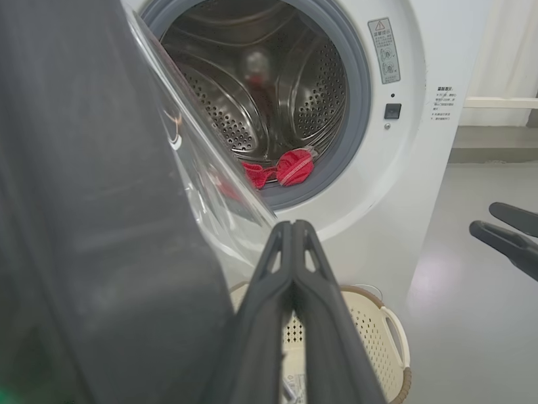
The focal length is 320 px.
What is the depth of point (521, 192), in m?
1.219
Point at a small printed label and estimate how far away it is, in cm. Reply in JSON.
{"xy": [378, 25], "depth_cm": 38.4}
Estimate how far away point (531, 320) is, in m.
0.756
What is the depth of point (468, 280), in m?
0.860
